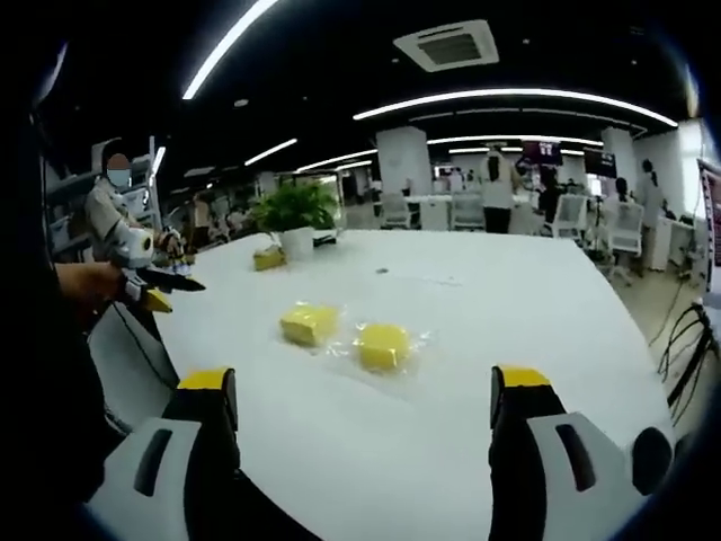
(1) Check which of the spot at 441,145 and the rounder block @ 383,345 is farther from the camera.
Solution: The spot at 441,145
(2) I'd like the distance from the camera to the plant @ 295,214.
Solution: 90.2 centimeters
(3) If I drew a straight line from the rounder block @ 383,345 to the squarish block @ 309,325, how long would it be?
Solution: 14.0 centimeters
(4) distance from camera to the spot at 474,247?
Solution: 81.8 centimeters
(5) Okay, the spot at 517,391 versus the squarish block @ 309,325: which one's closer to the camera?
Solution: The spot at 517,391
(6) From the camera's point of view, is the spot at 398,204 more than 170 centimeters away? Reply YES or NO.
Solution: YES
